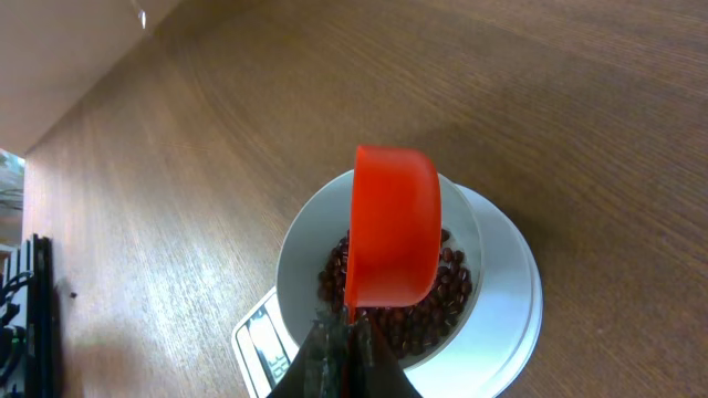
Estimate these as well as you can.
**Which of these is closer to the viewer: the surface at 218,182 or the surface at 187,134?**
surface at 218,182

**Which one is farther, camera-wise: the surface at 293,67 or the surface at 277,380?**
surface at 293,67

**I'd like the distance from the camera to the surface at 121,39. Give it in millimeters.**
751

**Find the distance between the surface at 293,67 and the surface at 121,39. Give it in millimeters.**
528

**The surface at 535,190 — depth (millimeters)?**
257

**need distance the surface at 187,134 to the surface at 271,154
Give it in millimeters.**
181

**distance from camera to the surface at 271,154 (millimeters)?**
405

